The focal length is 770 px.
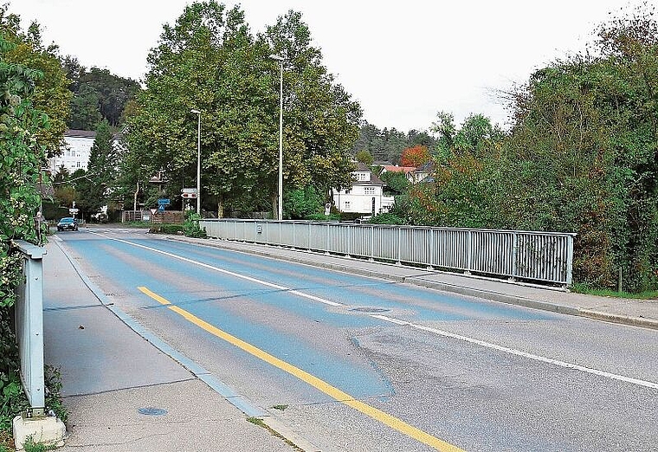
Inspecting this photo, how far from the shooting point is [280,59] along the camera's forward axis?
33.2 meters

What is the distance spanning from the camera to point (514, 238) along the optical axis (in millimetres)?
17734

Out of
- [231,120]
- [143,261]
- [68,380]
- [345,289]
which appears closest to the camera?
[68,380]

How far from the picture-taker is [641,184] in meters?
16.3

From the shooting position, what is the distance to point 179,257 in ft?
92.2

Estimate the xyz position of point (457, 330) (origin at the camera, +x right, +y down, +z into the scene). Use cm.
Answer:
(192, 156, 1145)

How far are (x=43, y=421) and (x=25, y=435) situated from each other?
0.16m

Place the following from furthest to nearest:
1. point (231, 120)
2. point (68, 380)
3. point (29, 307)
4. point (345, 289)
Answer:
1. point (231, 120)
2. point (345, 289)
3. point (68, 380)
4. point (29, 307)

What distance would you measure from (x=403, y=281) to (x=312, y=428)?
13080 mm

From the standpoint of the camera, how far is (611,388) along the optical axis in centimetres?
773

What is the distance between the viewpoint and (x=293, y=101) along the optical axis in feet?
169

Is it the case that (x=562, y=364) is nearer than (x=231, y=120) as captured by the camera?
Yes

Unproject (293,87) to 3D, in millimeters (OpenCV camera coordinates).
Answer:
(-2365, -9147, 50500)

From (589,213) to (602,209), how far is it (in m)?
0.31

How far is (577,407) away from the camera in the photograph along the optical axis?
6.98 metres

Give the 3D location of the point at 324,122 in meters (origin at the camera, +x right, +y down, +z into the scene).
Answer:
(-0.32, -6.93, 51.41)

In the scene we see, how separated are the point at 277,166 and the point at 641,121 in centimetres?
3308

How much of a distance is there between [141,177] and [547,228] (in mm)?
44284

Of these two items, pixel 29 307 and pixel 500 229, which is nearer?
pixel 29 307

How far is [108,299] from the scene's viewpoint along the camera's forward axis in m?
15.2

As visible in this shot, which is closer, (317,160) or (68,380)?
(68,380)

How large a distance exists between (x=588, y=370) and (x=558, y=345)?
5.41 ft

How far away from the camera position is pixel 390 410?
6.90 m
